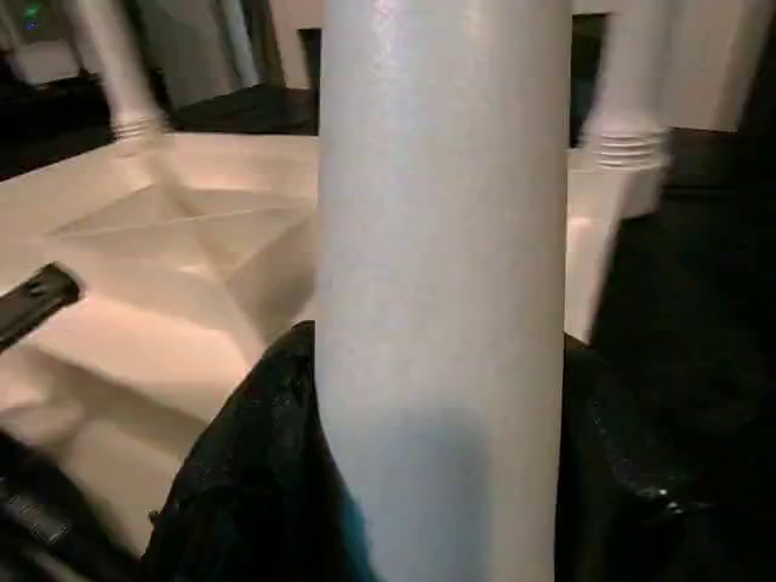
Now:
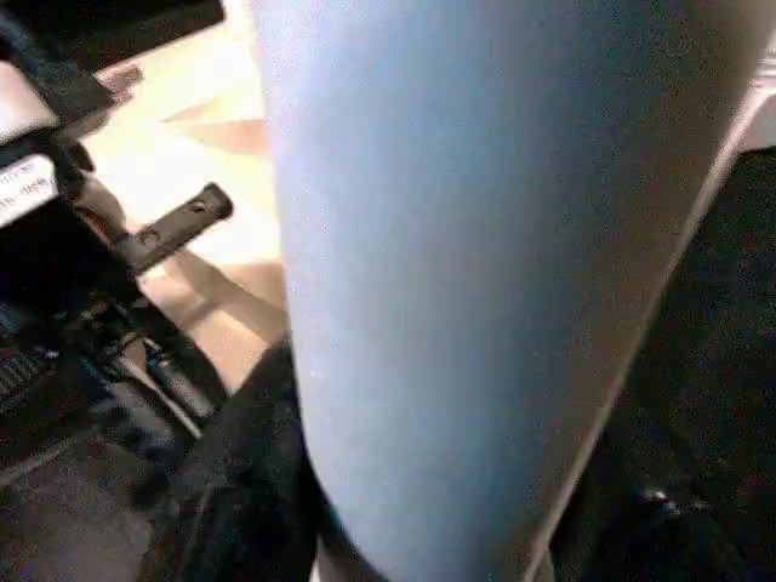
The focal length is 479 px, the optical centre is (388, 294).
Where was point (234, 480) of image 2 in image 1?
on the gripper
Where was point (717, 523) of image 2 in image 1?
on the gripper
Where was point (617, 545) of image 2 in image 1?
on the gripper
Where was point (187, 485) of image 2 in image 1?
on the gripper
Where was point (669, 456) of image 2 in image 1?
on the gripper
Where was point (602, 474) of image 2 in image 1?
on the gripper
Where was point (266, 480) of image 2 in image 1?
on the gripper
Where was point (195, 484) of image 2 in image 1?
on the gripper
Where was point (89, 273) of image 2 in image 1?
out of view
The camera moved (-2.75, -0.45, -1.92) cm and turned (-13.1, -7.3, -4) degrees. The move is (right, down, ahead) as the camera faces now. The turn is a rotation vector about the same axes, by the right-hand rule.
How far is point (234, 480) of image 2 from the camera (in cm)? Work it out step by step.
Match in image 1: it moves with the camera, so can't triangulate
Depth by eye ≈ 6.4 cm
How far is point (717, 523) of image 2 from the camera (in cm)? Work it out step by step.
Match in image 1: it moves with the camera, so can't triangulate
Depth by eye ≈ 6.1 cm
